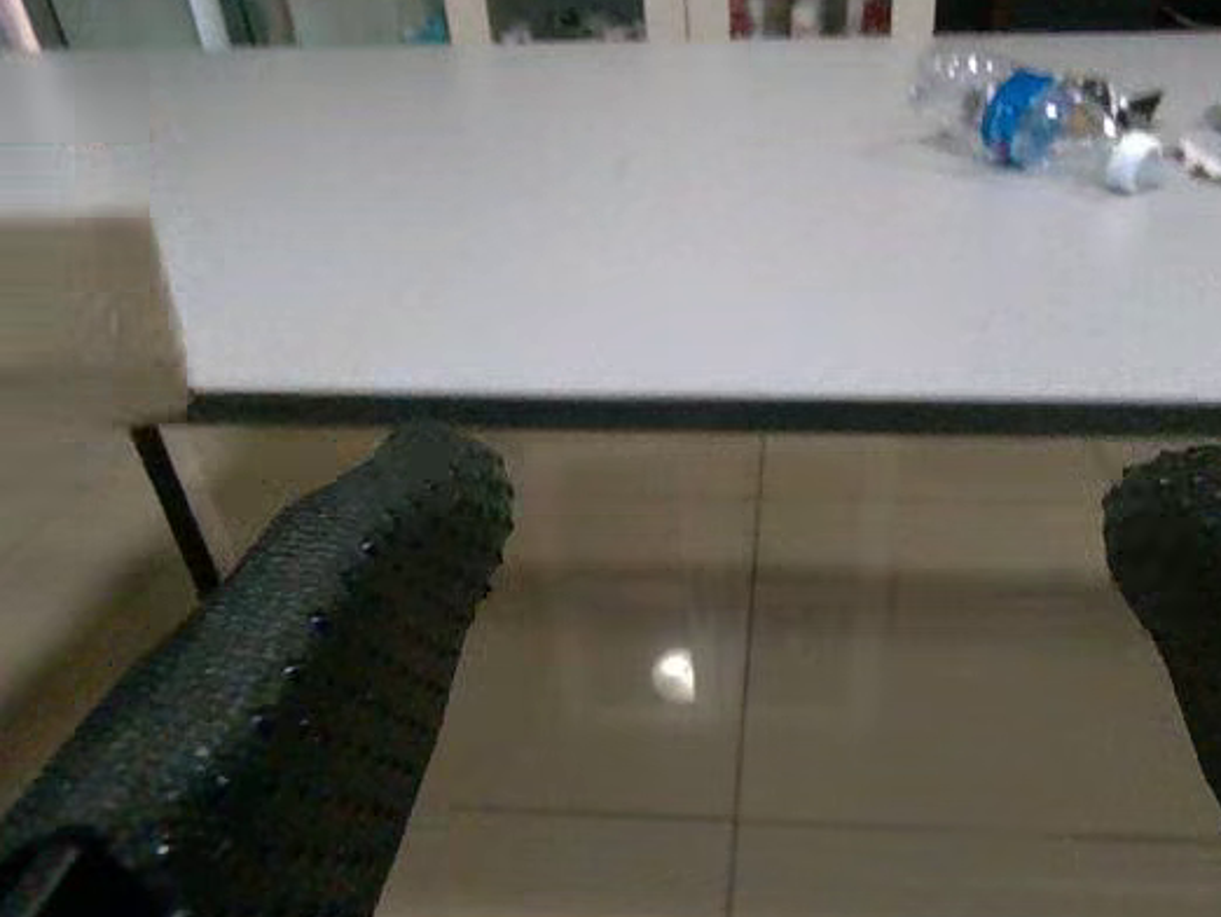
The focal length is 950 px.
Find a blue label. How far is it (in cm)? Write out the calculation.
Position in the image: (1016, 94)
Edges: (989, 149), (1033, 71)
Apparent size = sqrt((1033 - 989)**2 + (149 - 71)**2) = 90 px
True size ~ 4.5 cm
Depth = focal length * true size / apparent size = 950 * 4.5 / 90 = 47.5 cm
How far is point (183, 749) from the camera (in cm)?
5.7
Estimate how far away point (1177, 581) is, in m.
0.090
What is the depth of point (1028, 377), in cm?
31.3
